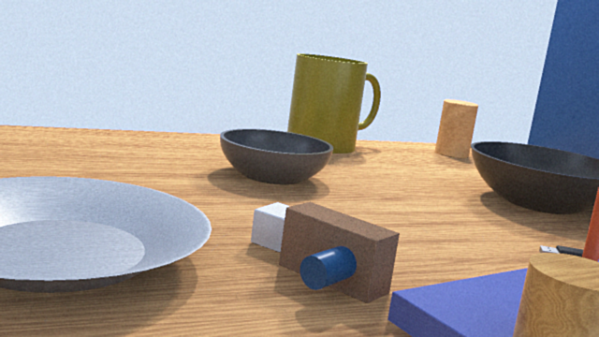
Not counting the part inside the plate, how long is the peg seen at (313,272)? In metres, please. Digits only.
0.028

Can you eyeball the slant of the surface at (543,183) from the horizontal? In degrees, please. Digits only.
66

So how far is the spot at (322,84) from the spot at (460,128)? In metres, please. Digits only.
0.205

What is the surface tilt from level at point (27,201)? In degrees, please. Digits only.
30

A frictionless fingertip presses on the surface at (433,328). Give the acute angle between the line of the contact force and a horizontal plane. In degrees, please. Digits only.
0

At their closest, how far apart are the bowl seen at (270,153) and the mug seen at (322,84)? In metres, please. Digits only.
0.096

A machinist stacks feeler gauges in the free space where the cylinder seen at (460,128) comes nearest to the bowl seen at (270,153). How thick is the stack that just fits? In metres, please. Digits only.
0.254

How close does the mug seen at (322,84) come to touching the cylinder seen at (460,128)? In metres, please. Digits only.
0.085

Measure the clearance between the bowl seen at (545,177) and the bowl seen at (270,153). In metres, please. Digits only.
0.141

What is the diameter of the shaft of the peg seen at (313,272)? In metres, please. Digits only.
0.019

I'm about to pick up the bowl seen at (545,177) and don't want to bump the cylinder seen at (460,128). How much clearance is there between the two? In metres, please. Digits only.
0.120

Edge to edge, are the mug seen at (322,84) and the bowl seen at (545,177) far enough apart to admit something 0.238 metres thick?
no

